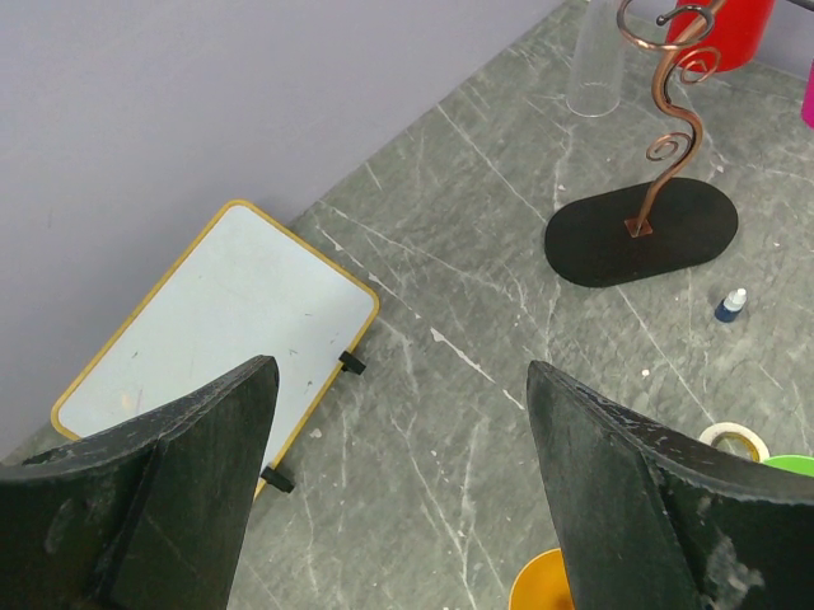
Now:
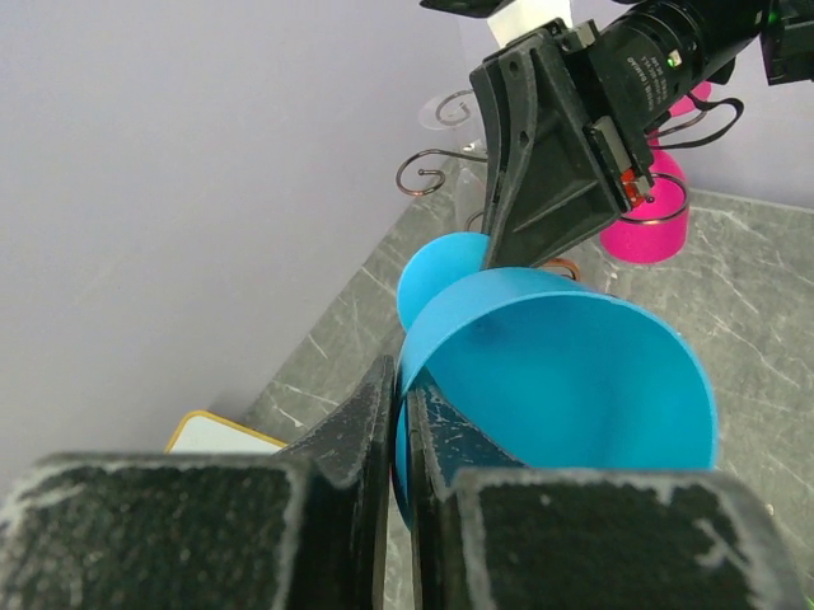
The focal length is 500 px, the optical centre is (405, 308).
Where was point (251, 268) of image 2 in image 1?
[325, 62]
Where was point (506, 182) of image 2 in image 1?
moved
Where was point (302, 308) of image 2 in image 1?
[366, 129]
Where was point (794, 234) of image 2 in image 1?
out of view
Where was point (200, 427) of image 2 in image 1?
[242, 217]
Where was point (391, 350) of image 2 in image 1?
[453, 194]
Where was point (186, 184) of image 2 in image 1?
out of view
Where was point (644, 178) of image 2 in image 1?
moved
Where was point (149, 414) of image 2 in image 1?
[191, 194]
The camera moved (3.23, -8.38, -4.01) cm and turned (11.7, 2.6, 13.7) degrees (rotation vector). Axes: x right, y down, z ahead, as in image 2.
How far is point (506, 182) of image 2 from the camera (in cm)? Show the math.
In image 1: it moved, so can't triangulate
Estimated depth ≈ 25.7 cm
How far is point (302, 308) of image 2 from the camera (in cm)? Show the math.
In image 1: (366, 129)
Lens distortion: small
Without the rotation = (366, 129) rotated by (-11.7, -2.6, -13.7) degrees = (318, 252)
Disparity in y = 252 − 308 = -56 px
Pixels from centre = 252 − 308 = -56 px
Depth = (focal length × move down − pixels from centre × move ahead) / disparity = (500 × (-8.38) − (-56) × (-4.01)) / (-56) = (-4190 − 224.56) / (-56) = -4414.56 / (-56) = 78.8 cm
